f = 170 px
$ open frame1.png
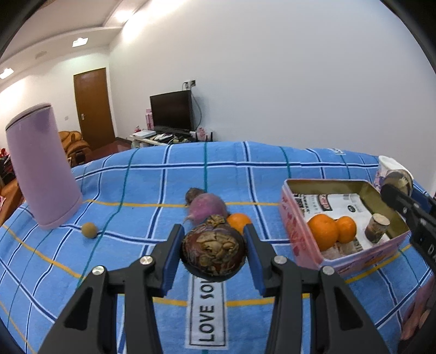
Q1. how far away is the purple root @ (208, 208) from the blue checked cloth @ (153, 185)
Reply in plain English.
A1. Roughly 5.7 in in a straight line.

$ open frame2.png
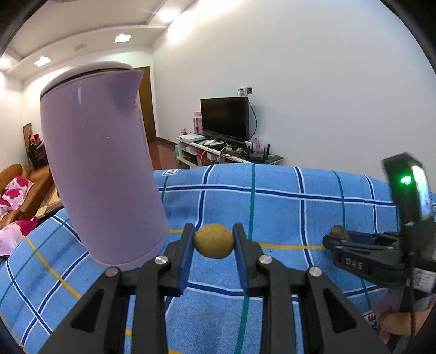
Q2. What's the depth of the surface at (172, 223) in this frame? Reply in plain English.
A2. The depth is 9.9 in.

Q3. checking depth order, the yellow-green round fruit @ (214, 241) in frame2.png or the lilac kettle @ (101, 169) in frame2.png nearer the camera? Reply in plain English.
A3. It looks like the yellow-green round fruit is nearer.

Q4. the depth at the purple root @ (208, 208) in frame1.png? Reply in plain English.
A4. The camera is 7.8 in from the purple root @ (208, 208) in frame1.png.

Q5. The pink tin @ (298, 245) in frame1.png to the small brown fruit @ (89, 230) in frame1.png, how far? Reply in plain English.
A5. Roughly 11.1 in in a straight line.

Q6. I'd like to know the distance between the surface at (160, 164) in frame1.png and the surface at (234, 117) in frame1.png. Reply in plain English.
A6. That's roughly 50.8 in.

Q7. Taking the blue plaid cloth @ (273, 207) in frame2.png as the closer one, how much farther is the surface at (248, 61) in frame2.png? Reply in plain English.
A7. Looks like 43.5 in.

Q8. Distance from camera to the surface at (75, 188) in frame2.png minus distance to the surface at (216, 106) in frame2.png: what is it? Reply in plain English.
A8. Estimated -64.8 in.

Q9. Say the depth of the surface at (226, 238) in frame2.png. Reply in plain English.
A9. 4.1 in.

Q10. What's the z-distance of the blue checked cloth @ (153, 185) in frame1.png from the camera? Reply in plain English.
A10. It's about 11.5 in away.

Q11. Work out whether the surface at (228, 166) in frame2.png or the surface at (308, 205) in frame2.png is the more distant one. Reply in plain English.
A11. Farther: the surface at (228, 166) in frame2.png

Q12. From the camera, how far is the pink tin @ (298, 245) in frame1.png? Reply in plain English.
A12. I'd estimate 6.4 in.

